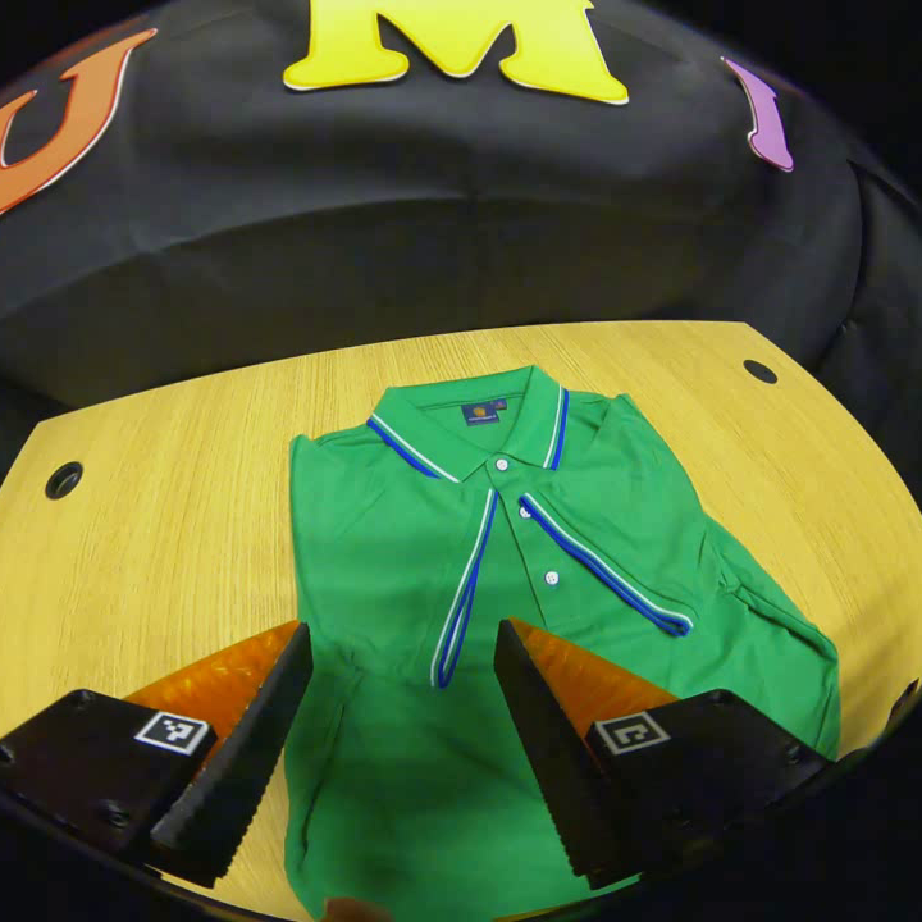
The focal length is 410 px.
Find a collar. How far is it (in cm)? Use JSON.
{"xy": [442, 456], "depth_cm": 30.0}
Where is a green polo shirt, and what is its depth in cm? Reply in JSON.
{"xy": [493, 507], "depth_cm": 26.4}
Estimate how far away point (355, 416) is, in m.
0.353
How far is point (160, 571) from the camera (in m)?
0.253
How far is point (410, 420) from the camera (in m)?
0.327
